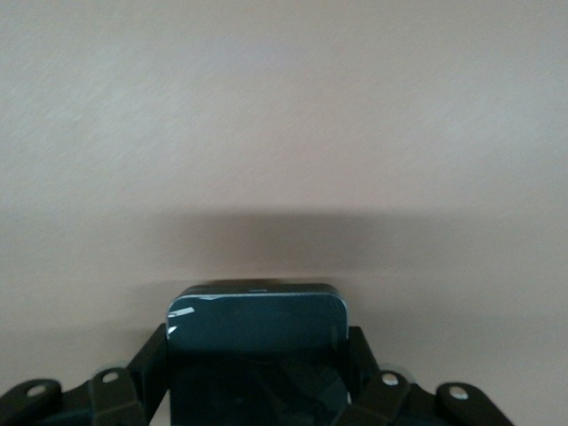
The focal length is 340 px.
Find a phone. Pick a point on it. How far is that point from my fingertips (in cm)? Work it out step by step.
Where the fingertips would meet: pixel (263, 339), depth ≈ 16.4 cm
Phone: pixel (257, 346), depth ≈ 13.8 cm
Forward = object depth - fingertip depth = 13.8 - 16.4 = -2.6 cm
Right of the fingertips ≈ -0.1 cm
Down from the fingertips ≈ -0.7 cm
Distance = √(forward² + right² + down²) = √((-2.6)² + (-0.1)² + (-0.7)²) = 2.7 cm
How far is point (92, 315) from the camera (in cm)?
16.2
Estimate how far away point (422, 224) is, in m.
0.18
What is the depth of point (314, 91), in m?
0.17
